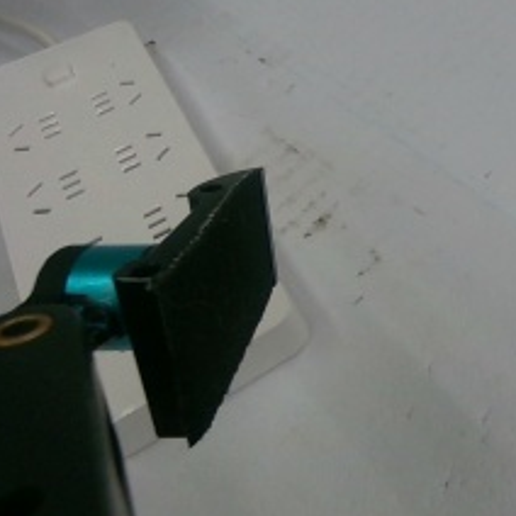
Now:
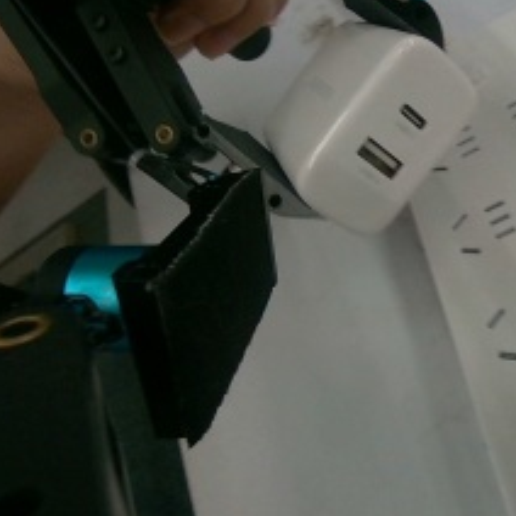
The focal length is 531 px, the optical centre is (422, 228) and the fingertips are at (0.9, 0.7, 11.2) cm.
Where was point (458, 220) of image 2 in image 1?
[34, 188]
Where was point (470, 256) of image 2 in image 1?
[41, 217]
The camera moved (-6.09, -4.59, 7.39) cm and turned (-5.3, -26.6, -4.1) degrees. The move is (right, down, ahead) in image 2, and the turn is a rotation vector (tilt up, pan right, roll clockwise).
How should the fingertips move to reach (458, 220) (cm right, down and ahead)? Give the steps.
Same point in image 1: (34, 188)
Lens distortion: small
Corrected for the turn = (34, 188) rotated by (5.3, 26.6, 4.1) degrees = (335, 134)
Shift in x = 335 - 458 = -123 px
Pixels from centre = 335 - 422 = -87 px
Depth = (focal length * move right - pixels from centre * move ahead) / shift = (531 * (-6.09) - (-87) * 7.39) / (-123) = (-3233.79 - (-642.93)) / (-123) = -2590.86 / (-123) = 21.1 cm
Right of the camera = (x - centre x) * depth / focal length = (458 - 422) * 21.1 / 531 = 1.4 cm
Down from the camera = (y - centre y) * depth / focal length = (220 - 228) * 21.1 / 531 = -0.3 cm
From the fingertips = (right, down, depth) - fingertips = (1.4, -0.3, 21.1) - (0.9, 0.7, 11.2) = (0.5, -1.0, 9.9) cm
If I closed now, would that point be between the fingertips? no
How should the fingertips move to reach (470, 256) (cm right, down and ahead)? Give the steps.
Same point in image 1: (41, 217)
Lens distortion: small
Corrected for the turn = (41, 217) rotated by (5.3, 26.6, 4.1) degrees = (339, 159)
Shift in x = 339 - 470 = -131 px
Pixels from centre = 339 - 422 = -83 px
Depth = (focal length * move right - pixels from centre * move ahead) / shift = (531 * (-6.09) - (-83) * 7.39) / (-131) = (-3233.79 - (-613.37)) / (-131) = -2620.42 / (-131) = 20.0 cm
Right of the camera = (x - centre x) * depth / focal length = (470 - 422) * 20.0 / 531 = 1.8 cm
Down from the camera = (y - centre y) * depth / focal length = (256 - 228) * 20.0 / 531 = 1.1 cm
From the fingertips = (right, down, depth) - fingertips = (1.8, 1.1, 20.0) - (0.9, 0.7, 11.2) = (0.9, 0.4, 8.8) cm
If I closed now, would that point be between the fingertips? no
